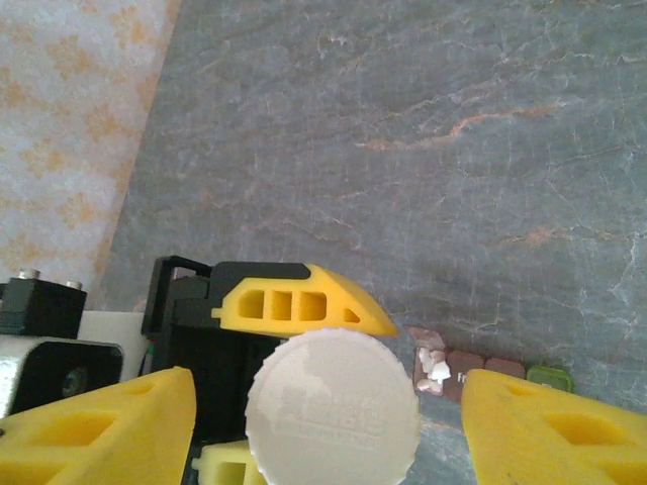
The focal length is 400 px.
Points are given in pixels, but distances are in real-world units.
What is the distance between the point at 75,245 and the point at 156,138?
226 millimetres

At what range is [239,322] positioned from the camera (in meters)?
0.145

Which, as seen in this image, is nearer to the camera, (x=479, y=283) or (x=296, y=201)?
(x=479, y=283)

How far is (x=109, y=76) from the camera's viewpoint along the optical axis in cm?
57.5

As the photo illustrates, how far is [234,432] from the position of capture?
17.2 centimetres

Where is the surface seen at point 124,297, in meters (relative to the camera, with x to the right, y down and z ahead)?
(-0.300, 0.087, 0.582)

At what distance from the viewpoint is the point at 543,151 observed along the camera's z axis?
0.309 metres

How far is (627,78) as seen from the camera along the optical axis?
0.932 feet

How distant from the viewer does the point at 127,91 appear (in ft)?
1.978

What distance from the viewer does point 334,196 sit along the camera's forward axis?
407mm

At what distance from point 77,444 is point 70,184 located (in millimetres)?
629

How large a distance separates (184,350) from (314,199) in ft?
0.912

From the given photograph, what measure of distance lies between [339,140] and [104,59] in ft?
1.306

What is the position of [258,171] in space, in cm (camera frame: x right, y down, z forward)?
(-8.1, -7.9, 46.2)

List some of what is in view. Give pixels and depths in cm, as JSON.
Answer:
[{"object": "cap", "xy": [334, 412], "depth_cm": 9.1}]

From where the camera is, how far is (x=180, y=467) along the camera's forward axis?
8.5 centimetres

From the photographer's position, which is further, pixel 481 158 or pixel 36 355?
pixel 481 158

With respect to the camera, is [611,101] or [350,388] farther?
[611,101]
